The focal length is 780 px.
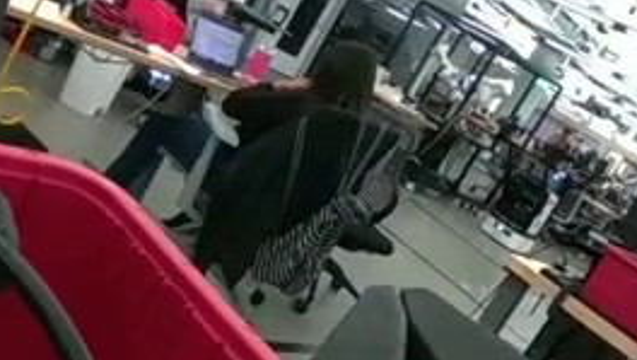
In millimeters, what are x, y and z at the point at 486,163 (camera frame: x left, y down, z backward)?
(-1157, -116, -5390)

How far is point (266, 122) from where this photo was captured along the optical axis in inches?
104.50

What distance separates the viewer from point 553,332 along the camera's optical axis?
2.670 metres

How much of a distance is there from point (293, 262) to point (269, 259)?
0.111 meters

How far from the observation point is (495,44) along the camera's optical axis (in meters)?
5.384

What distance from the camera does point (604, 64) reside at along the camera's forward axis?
201.61 inches

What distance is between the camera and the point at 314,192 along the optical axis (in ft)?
8.846

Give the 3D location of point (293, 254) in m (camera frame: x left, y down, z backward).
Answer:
(0.093, 0.275, -2.877)

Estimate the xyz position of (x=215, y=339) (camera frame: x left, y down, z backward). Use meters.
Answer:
(0.056, 0.087, -0.425)

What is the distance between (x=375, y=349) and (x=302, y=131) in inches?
97.88

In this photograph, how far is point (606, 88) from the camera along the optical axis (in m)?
5.106

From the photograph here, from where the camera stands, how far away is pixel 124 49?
8.623ft

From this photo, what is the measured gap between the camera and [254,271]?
2865 millimetres

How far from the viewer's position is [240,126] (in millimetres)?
2718
